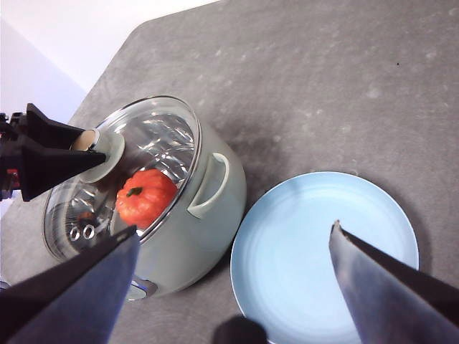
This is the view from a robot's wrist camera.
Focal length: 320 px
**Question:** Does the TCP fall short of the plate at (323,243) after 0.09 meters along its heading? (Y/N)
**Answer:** Y

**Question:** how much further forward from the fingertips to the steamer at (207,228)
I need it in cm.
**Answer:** 20.0 centimeters

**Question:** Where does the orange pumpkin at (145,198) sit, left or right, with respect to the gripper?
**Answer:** Left

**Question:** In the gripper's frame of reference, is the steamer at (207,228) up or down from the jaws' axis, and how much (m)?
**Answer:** 0.120 meters down

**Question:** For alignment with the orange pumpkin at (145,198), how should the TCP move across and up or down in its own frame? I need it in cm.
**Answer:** 11.2 centimeters to the left; 10.6 centimeters down

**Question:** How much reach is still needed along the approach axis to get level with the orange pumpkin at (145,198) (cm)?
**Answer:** 24.9 centimeters

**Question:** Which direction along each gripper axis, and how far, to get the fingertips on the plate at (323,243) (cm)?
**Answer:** 10.2 centimeters to the right; 14.0 centimeters down; 20.1 centimeters forward

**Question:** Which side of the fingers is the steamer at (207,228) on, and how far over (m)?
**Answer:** 0.030 meters to the left

